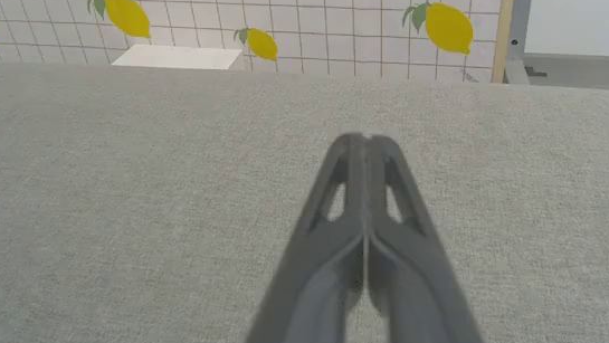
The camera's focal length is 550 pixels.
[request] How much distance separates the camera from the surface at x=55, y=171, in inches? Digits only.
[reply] 14.1
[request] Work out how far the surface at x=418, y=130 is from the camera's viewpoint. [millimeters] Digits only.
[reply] 368
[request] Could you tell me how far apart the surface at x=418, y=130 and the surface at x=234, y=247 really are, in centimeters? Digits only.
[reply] 15.2
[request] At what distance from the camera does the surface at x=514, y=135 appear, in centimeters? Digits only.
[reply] 35.3
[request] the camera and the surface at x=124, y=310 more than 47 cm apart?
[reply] No.
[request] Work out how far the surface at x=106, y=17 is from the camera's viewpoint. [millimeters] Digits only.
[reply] 1044
